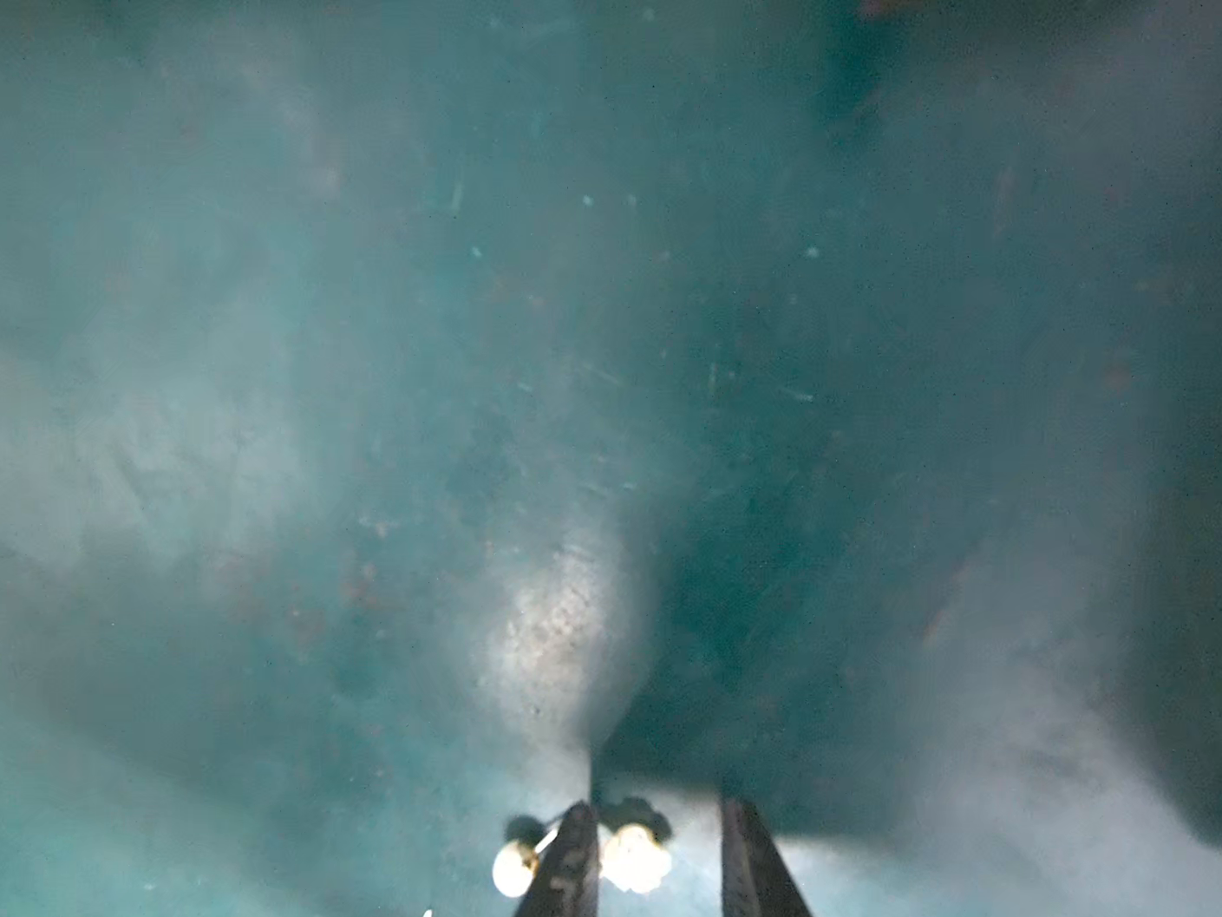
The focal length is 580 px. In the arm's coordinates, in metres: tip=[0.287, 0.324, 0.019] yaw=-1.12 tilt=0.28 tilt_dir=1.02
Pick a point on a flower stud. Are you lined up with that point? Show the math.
Flower stud: at (637, 856)
Going straight down, the gripper lands at: (670, 807)
Error right in the picture: about -0.006 m
Error up in the picture: about -0.009 m
Picture right, in the arm's axes = (cos(yaw), sin(yaw)) = (cos(-1.12), sin(-1.12)) = (0.436, -0.900)
Picture up, in the arm's axes = (-sin(yaw), cos(yaw)) = (0.900, 0.436)
Move = error right * picture right + error up * picture up = -0.006 * (0.436, -0.900) + (-0.009) * (0.900, 0.436) = (-0.011, 0.001) m
Goal = tip + move = (0.287, 0.324) + (-0.011, 0.001) = (0.276, 0.325) m
Length of the move = sqrt((-0.011)^2 + 0.001^2) = 0.011 m
Lined up (within 0.02 m)? 0.011 < 0.02, so yes
